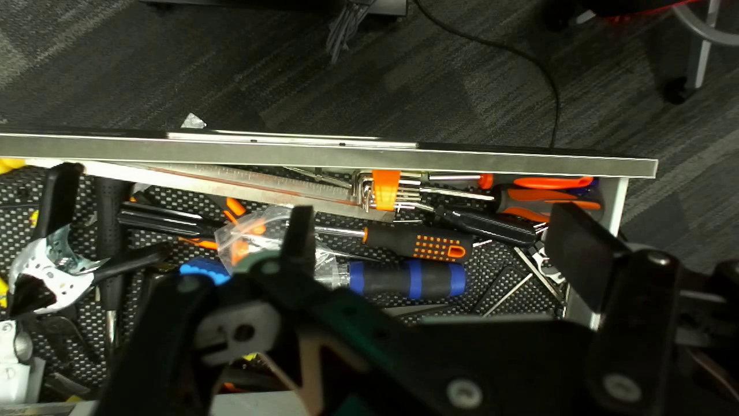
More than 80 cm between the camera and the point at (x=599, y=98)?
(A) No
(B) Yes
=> B
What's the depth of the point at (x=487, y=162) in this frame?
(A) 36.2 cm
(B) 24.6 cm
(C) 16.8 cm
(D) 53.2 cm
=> A
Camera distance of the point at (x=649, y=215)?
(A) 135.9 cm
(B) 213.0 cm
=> A
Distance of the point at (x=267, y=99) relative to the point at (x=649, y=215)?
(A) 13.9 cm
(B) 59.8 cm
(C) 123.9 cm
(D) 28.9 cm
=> C
